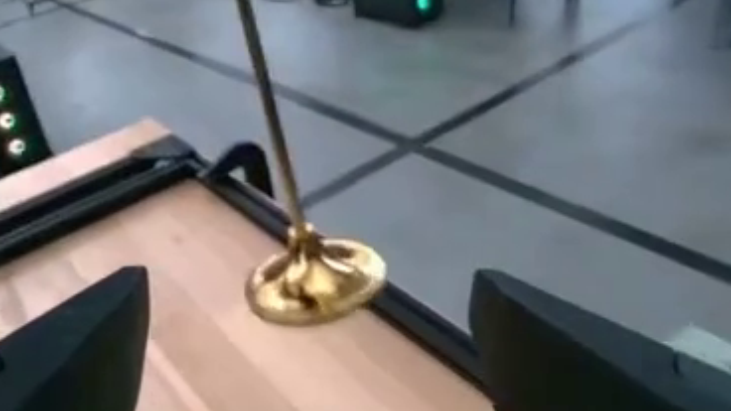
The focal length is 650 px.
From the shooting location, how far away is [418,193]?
7.124ft

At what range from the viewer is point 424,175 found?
2264 millimetres

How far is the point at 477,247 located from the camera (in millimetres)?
1912

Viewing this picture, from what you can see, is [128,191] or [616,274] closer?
[128,191]

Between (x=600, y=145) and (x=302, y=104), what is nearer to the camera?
(x=600, y=145)

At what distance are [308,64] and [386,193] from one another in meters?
1.255

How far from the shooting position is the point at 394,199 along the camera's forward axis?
7.056ft

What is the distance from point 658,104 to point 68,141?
2.363 meters

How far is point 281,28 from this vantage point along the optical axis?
12.147 feet

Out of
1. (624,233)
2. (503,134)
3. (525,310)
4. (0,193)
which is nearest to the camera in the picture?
(525,310)

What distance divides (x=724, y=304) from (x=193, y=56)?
2.711m

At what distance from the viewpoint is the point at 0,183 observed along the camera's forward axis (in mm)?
731

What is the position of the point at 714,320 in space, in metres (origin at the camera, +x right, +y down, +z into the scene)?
(0.784, 0.262, 1.629)

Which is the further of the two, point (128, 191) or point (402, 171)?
point (402, 171)

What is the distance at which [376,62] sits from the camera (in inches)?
123.13

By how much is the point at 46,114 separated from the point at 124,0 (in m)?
1.933

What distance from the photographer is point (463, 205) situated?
2.096m

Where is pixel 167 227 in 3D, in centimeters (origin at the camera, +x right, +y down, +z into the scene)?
(-19.9, 2.2, 62.9)

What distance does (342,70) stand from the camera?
308.0 cm

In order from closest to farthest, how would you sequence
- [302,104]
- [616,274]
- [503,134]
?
[616,274] < [503,134] < [302,104]

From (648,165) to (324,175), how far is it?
103.3 cm

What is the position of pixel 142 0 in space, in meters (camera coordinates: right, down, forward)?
(-1.638, -1.508, 4.500)

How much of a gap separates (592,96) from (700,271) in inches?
40.27
